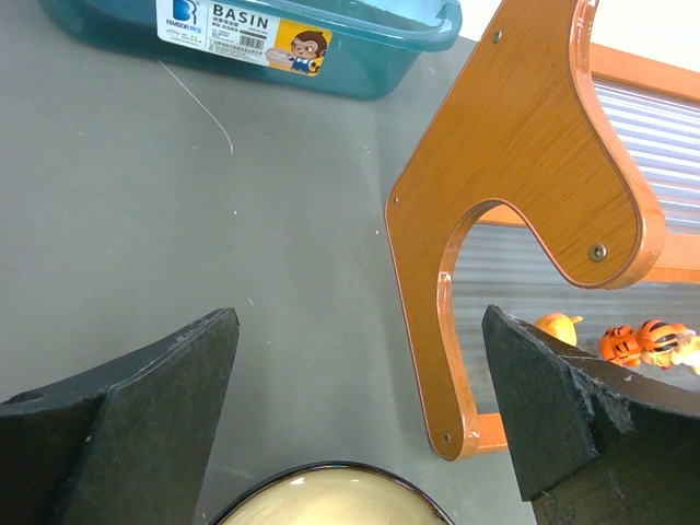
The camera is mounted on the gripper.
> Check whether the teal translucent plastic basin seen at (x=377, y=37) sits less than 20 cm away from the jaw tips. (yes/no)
no
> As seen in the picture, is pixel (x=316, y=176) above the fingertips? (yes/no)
yes
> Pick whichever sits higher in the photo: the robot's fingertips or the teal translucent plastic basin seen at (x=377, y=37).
the teal translucent plastic basin seen at (x=377, y=37)
